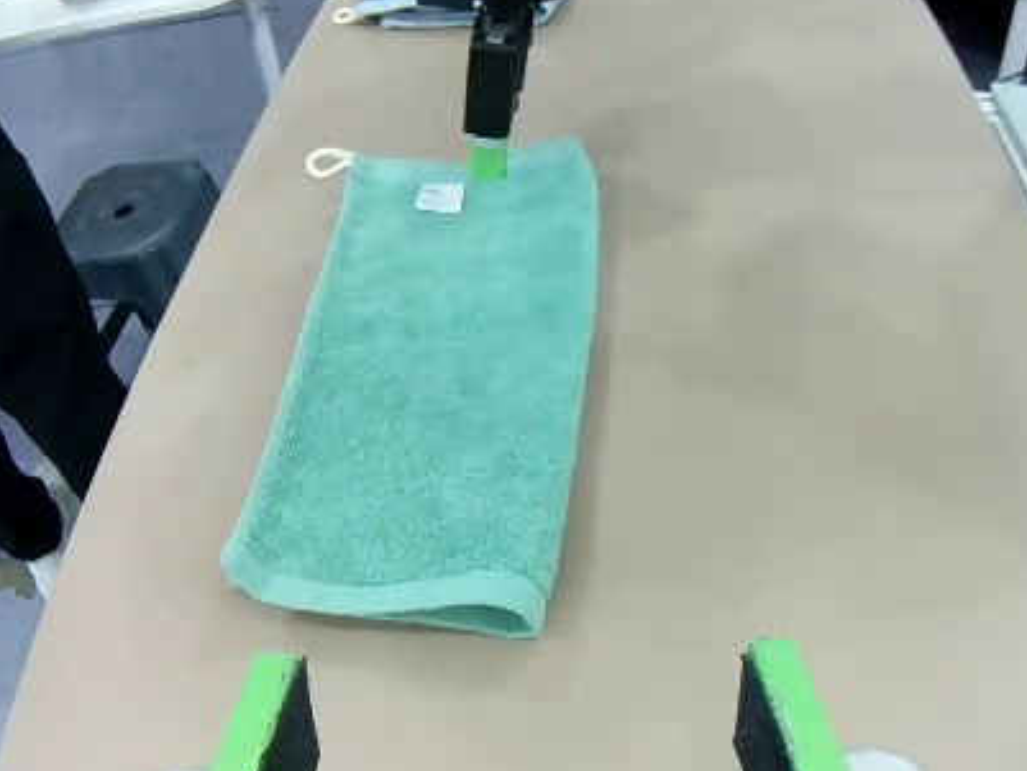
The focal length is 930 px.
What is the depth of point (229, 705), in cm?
41.3
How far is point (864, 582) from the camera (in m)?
0.429
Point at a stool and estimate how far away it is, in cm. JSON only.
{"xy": [131, 224], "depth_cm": 141.7}
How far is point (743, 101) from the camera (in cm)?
68.8
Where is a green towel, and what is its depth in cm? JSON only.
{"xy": [416, 467], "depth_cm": 49.0}
